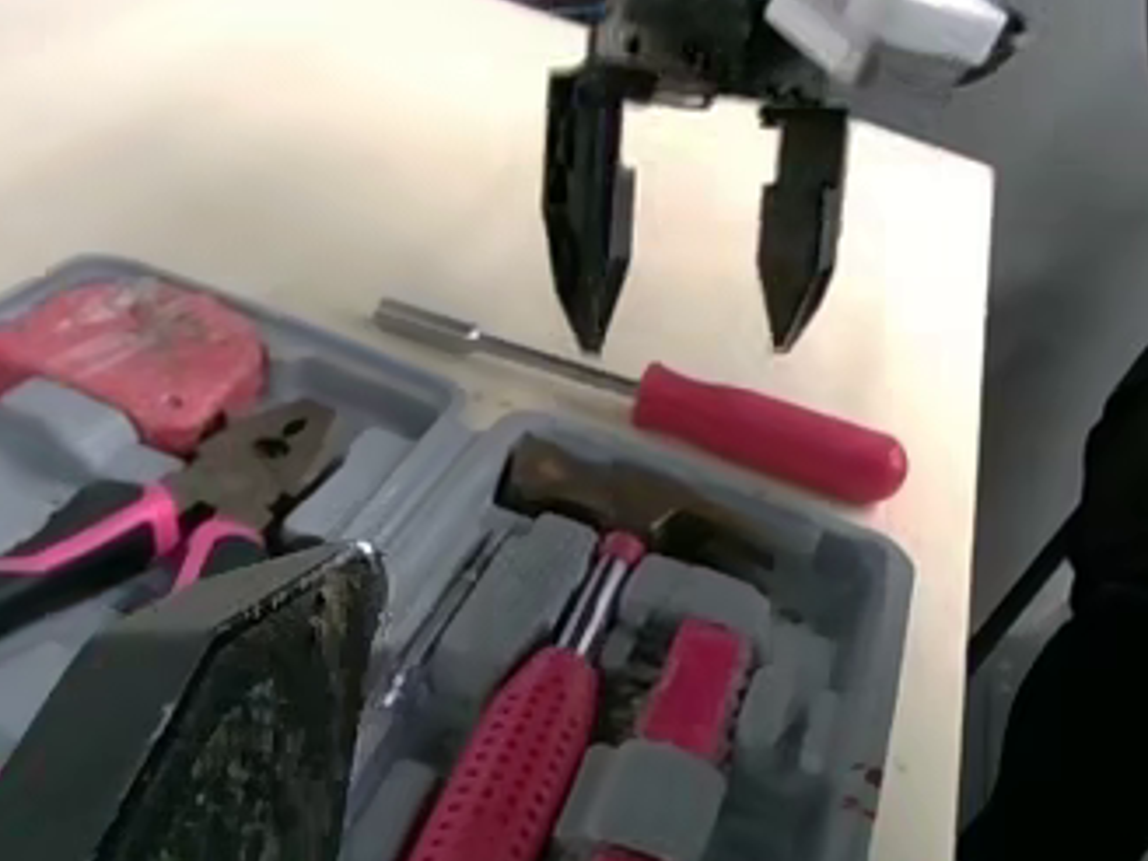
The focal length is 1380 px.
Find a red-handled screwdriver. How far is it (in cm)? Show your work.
Position in the image: (838, 460)
Endpoints: (378, 305), (900, 479)
Size in the image = sqrt((900 - 378)^2 + (479 - 305)^2) = 550 px
Actual size: about 17.0 cm
Depth = focal length * actual size / size in the image = 1380 * 17.0 / 550 = 42.7 cm
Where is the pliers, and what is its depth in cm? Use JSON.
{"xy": [208, 516], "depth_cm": 30.4}
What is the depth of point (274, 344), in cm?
36.9
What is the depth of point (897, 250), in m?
0.608
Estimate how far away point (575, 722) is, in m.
0.279
